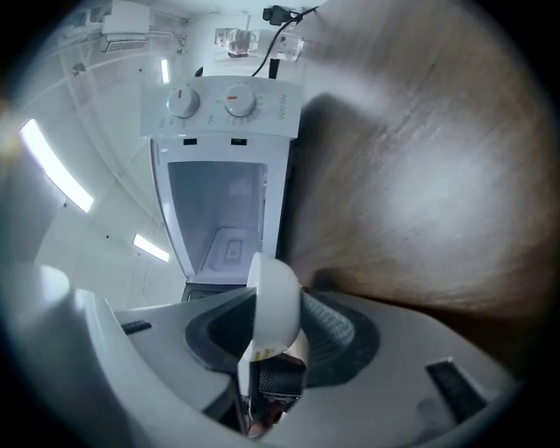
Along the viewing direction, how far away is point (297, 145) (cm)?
Depth: 20.6 centimetres.
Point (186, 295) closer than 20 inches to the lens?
Yes.
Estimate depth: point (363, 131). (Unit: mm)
Around 74 millimetres.
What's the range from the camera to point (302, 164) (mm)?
Around 190 millimetres.
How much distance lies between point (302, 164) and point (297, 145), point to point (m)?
About 0.047 metres apart.
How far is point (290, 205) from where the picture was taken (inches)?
Roughly 9.8 inches.
